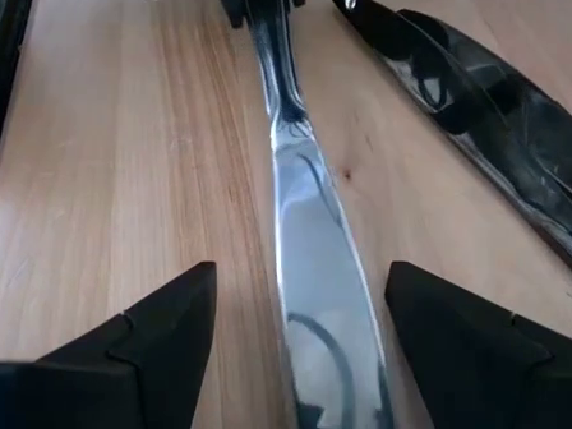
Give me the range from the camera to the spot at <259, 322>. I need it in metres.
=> 0.104 metres.
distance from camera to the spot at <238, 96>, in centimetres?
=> 13.8 centimetres.
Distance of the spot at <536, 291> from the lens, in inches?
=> 4.1 inches.
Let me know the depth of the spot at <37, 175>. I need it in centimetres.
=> 12.9 centimetres.
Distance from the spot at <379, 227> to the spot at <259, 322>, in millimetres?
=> 41 millimetres.
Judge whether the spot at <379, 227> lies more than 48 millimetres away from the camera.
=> Yes.
